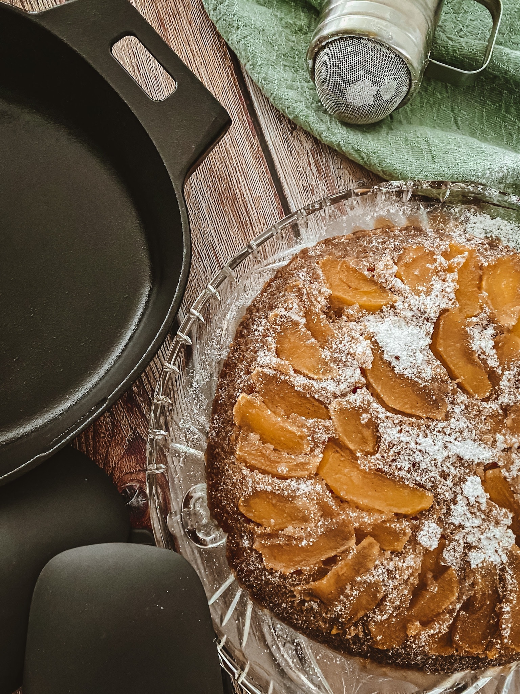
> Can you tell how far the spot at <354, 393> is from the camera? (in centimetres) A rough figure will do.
44
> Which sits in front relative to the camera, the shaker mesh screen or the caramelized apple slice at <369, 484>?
caramelized apple slice
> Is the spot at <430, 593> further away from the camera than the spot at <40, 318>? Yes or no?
No.
